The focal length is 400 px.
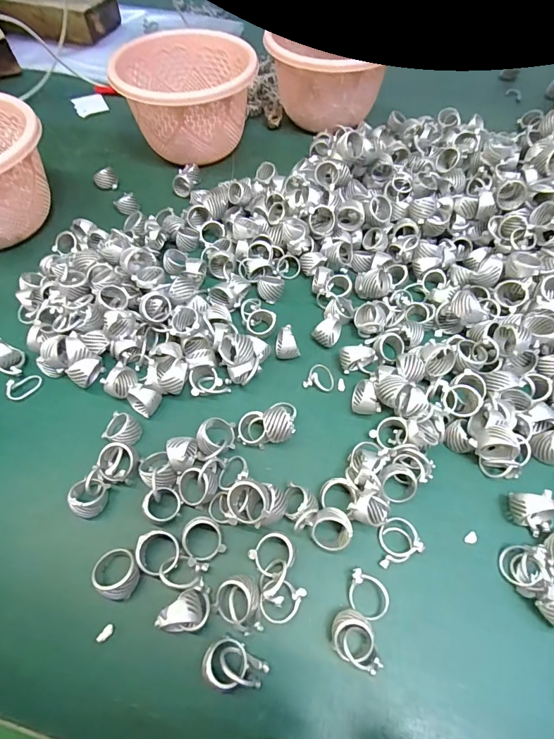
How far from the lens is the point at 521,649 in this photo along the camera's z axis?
0.219 meters

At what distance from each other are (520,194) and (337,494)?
1.010 ft

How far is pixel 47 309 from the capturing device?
0.311 meters

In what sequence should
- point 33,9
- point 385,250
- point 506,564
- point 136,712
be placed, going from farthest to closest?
point 33,9
point 385,250
point 506,564
point 136,712

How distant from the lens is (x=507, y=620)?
22.5cm

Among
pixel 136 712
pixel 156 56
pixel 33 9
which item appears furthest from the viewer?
pixel 33 9

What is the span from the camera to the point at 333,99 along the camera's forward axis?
0.455m

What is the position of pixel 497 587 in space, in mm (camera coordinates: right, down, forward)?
(128, 127, 232)

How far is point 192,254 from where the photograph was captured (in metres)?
0.383

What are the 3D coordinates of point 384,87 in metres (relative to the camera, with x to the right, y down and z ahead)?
(0.166, -0.436, 0.617)

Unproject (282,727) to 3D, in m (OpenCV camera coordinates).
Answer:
(0.003, 0.180, 0.201)

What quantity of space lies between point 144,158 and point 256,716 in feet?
1.689

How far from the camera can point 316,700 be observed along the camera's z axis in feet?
0.674

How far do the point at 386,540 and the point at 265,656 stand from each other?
0.093m

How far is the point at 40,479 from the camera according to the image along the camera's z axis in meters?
0.263

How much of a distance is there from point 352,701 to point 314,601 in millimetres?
48

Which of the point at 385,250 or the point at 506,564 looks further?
the point at 385,250

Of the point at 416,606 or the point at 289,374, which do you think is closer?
the point at 416,606

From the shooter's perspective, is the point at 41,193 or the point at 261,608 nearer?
the point at 261,608

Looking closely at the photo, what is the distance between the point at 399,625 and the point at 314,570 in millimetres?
54

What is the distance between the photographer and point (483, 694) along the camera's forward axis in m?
0.209

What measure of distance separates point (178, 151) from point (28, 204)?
0.537ft

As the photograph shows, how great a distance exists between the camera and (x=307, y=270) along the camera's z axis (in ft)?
1.175
